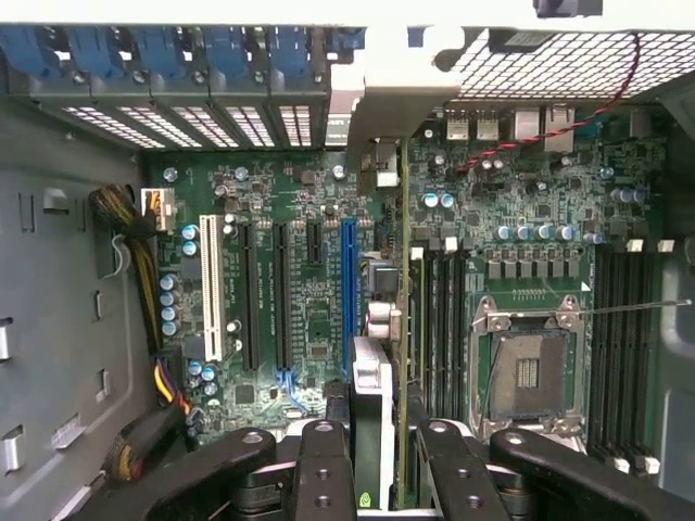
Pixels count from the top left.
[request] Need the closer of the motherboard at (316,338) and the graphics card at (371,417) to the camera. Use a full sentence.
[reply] Of the motherboard at (316,338) and the graphics card at (371,417), the lower depth value goes to the graphics card.
